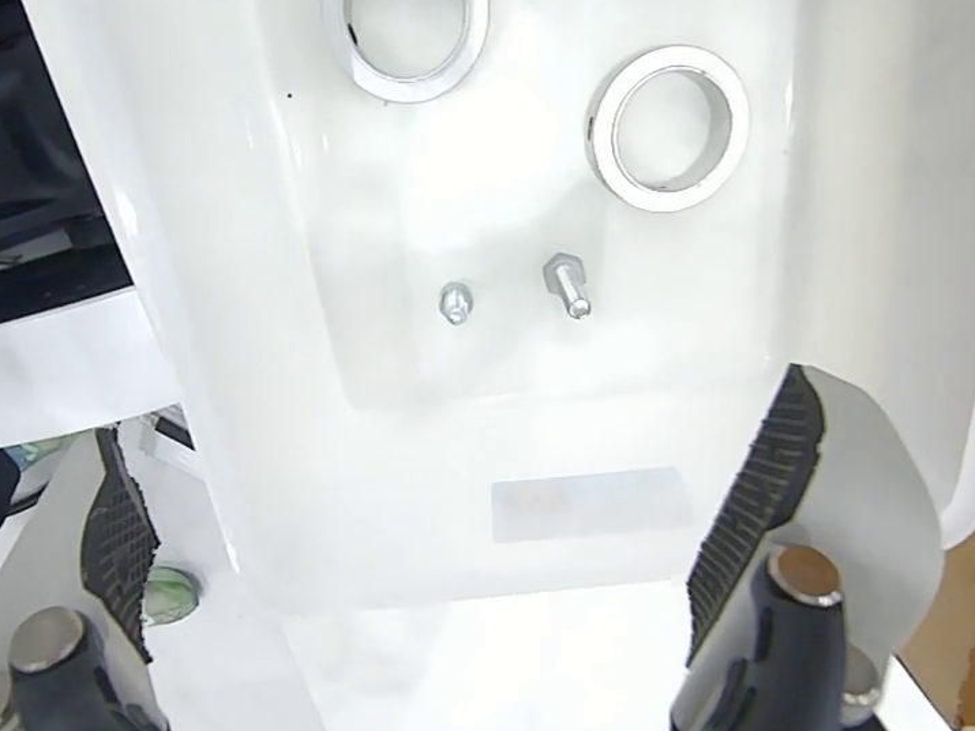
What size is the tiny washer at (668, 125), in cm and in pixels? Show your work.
True span ≈ 5.0 cm
Opposite edges: (668, 47), (668, 212)
Span in the image = 212 - 47 = 165 px
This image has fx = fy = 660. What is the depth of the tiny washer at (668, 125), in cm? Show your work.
Depth = focal length · true span / span in the image = 660 · 5.0 / 165 = 20.0 cm
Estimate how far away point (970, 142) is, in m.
0.184
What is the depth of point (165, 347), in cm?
15.1
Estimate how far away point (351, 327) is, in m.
0.246
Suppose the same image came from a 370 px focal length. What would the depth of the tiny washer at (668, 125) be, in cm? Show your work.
Depth = focal length · true span / span in the image = 370 · 5.0 / 165 = 11.2 cm
